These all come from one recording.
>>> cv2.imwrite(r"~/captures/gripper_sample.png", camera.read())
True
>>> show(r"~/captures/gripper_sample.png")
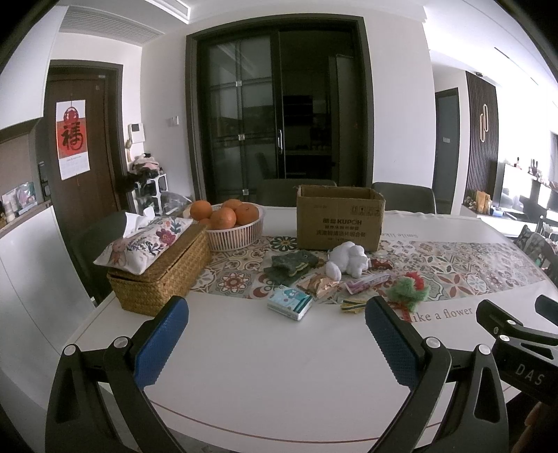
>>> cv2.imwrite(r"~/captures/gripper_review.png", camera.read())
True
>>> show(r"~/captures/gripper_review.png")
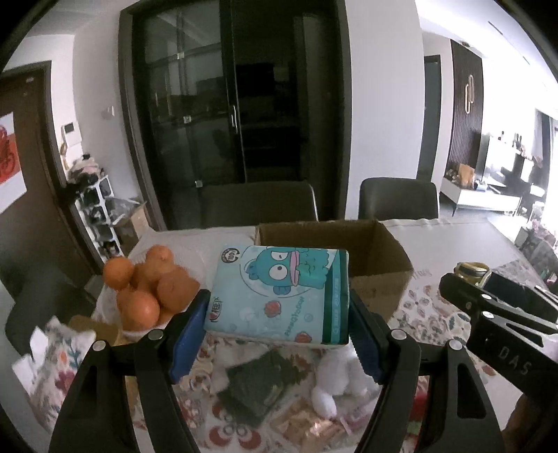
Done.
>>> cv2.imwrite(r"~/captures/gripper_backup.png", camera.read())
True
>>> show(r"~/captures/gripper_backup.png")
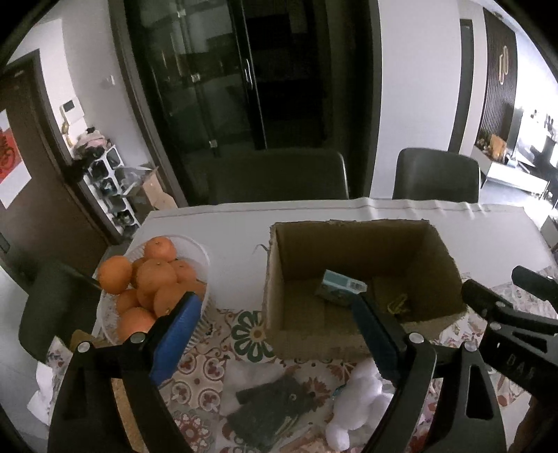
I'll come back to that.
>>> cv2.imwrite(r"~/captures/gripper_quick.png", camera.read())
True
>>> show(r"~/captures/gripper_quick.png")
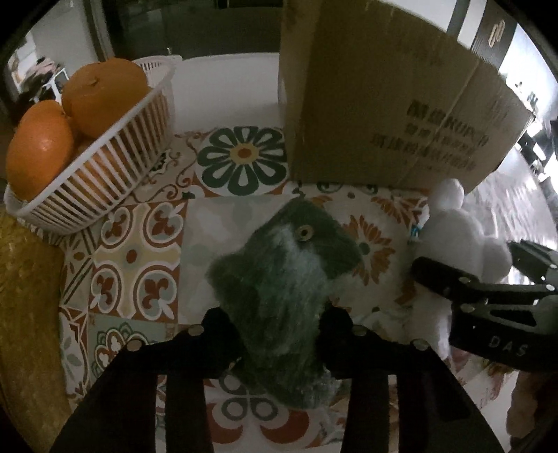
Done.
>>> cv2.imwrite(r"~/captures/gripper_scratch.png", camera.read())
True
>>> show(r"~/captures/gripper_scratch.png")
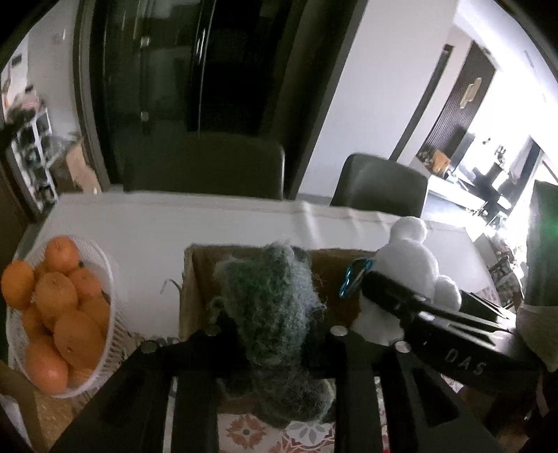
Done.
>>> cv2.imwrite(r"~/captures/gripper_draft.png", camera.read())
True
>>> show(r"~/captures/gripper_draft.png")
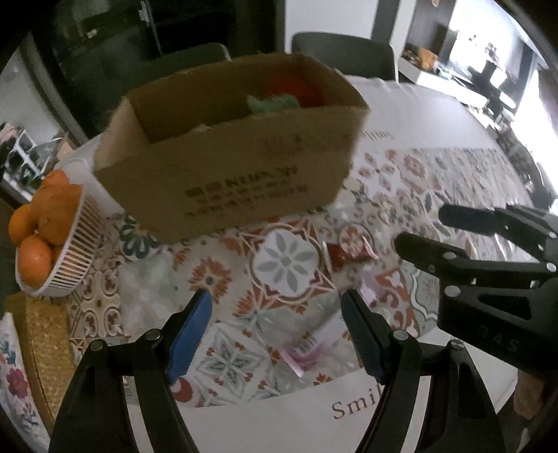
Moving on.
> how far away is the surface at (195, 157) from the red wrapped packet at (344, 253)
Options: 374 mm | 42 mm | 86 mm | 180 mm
180 mm
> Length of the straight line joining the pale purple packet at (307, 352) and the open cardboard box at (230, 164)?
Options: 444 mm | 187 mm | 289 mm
187 mm
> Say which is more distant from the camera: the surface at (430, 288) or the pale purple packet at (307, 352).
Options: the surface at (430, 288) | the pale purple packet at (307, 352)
the surface at (430, 288)
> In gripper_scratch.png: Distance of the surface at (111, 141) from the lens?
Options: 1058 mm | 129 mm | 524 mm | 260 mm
1058 mm
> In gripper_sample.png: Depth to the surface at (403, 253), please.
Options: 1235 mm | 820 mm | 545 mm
545 mm
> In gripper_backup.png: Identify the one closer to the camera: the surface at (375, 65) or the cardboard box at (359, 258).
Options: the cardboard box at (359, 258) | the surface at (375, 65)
the cardboard box at (359, 258)
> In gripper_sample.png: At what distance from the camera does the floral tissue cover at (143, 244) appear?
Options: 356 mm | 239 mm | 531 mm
356 mm
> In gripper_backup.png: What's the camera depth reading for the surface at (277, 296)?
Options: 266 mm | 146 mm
266 mm
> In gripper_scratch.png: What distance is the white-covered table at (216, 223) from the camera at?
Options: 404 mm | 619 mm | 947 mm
404 mm
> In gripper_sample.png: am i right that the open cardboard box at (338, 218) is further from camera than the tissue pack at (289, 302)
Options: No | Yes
Yes
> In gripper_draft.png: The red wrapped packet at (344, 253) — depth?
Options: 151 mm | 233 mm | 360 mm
233 mm
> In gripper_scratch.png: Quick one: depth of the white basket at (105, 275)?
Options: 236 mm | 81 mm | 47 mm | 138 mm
236 mm
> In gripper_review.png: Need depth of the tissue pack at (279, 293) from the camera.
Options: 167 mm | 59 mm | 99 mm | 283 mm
99 mm
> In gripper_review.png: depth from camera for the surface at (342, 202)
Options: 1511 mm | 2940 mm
1511 mm
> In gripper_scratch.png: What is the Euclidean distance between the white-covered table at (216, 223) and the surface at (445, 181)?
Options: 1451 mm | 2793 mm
2793 mm
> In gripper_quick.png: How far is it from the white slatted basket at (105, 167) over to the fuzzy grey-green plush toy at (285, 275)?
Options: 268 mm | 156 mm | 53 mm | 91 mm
156 mm
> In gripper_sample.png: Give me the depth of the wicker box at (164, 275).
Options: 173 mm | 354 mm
354 mm
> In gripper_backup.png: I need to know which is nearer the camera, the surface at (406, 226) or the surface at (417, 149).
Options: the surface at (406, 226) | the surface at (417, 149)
the surface at (406, 226)
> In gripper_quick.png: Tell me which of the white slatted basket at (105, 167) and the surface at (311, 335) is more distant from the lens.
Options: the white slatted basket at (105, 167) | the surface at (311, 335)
the white slatted basket at (105, 167)
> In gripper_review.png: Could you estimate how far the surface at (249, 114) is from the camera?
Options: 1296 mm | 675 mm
1296 mm
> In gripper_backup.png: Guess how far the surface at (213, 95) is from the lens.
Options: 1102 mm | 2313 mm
1102 mm
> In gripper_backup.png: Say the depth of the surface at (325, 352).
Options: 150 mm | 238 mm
238 mm
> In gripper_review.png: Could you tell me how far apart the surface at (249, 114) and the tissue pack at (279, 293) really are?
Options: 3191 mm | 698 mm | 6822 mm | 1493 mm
1493 mm
